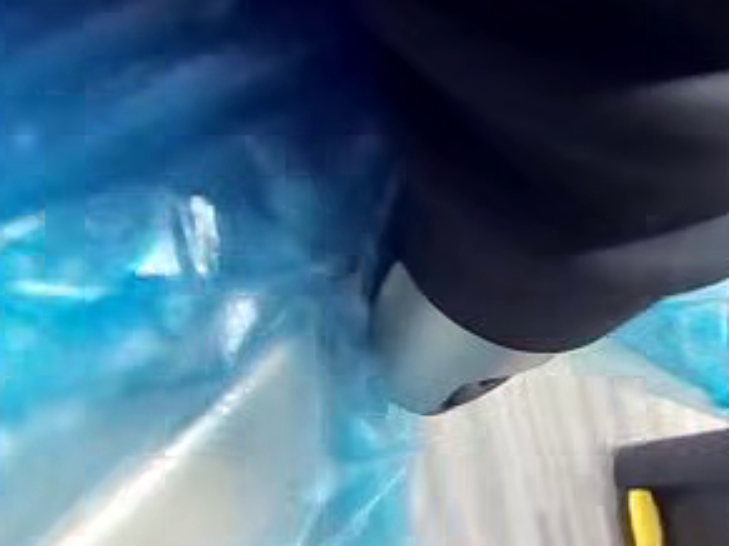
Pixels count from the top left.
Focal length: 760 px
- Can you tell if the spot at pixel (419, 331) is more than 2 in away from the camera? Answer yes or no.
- Yes.
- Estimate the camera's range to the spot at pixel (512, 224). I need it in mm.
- 72 mm.
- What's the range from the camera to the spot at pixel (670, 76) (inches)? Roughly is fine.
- 3 in.
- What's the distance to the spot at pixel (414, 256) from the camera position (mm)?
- 86 mm.
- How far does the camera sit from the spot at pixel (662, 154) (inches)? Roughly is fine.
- 3 in.
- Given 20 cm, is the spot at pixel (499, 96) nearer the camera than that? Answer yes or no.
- Yes.
